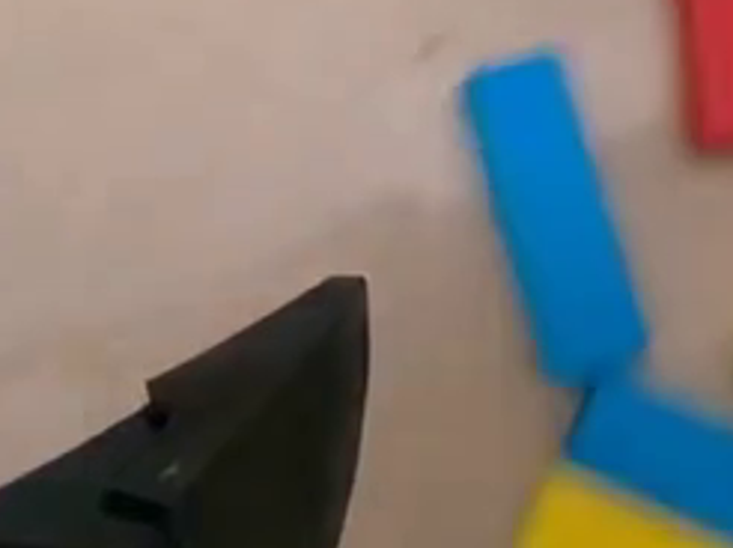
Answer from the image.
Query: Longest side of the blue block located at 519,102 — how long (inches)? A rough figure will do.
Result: 3 in.
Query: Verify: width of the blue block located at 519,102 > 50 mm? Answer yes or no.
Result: No.
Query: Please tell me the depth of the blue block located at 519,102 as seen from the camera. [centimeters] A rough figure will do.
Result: 23 cm.
